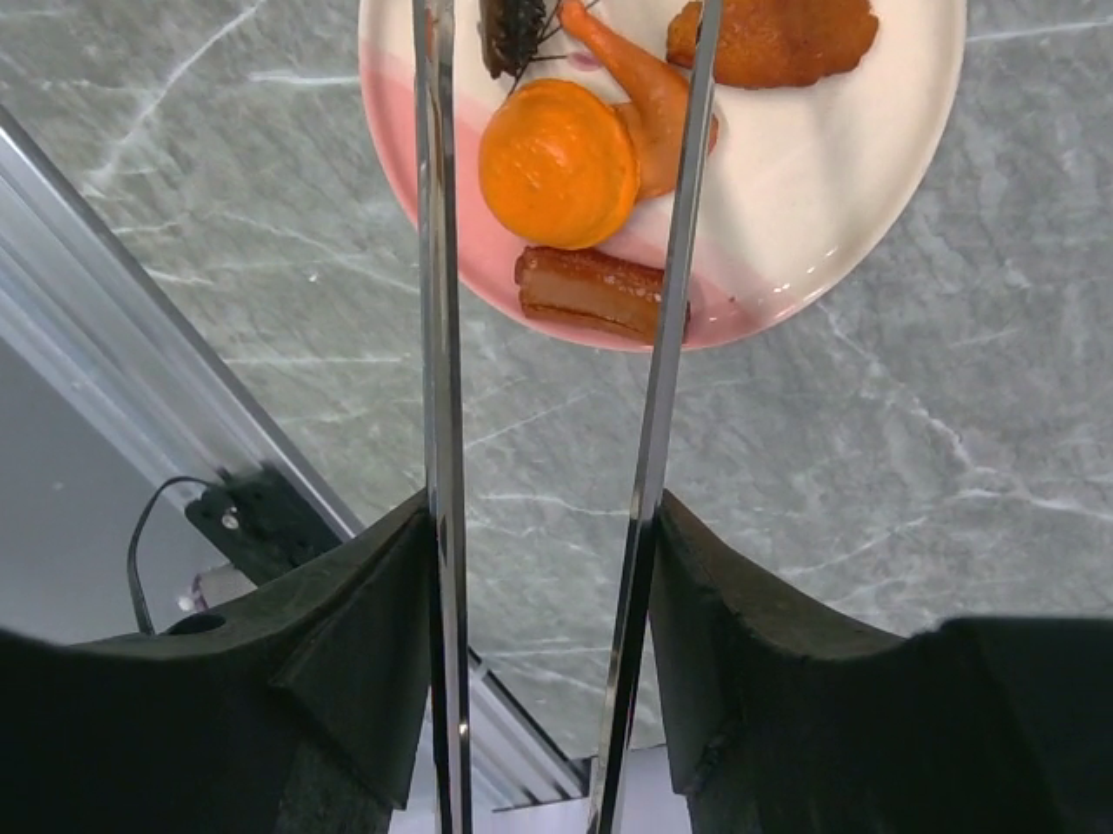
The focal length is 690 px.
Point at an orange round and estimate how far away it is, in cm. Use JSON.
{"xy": [559, 164], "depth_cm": 23.3}
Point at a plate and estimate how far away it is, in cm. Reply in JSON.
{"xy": [813, 169], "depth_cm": 25.9}
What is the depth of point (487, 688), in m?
0.49
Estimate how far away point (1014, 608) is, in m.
0.40
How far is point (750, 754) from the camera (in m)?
0.06
